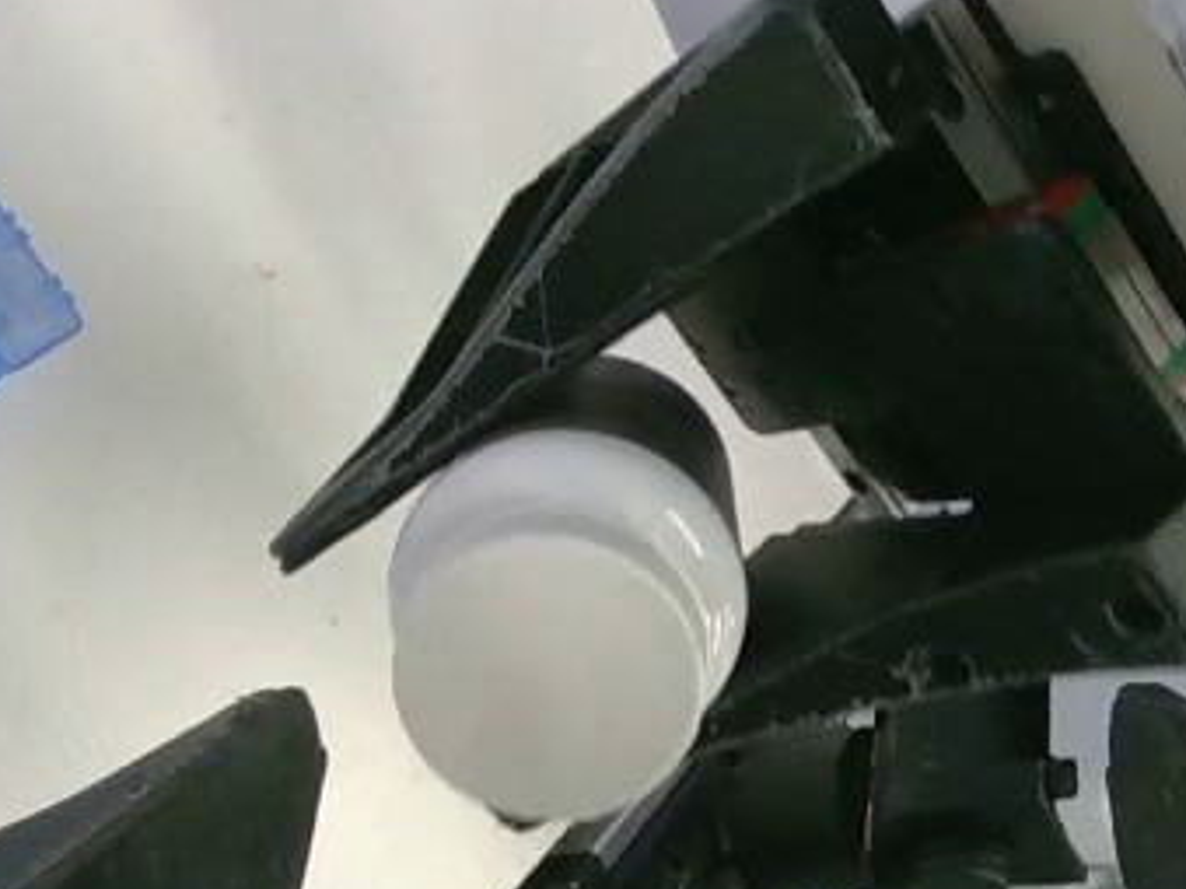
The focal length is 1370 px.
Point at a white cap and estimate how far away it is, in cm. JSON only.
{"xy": [561, 575], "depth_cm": 16.3}
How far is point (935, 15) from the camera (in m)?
0.160
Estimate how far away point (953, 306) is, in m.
0.179
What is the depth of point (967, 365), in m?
0.185
